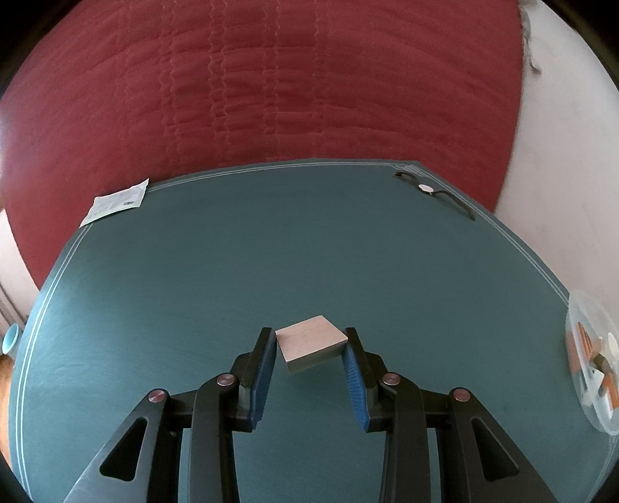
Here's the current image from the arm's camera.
The estimated depth of pixel (501, 324) from the camera is 7.0 in.
The distance from pixel (479, 215) to pixel (205, 360) is 18.1 in.
The range from the camera to pixel (444, 152) is 20.7 in.
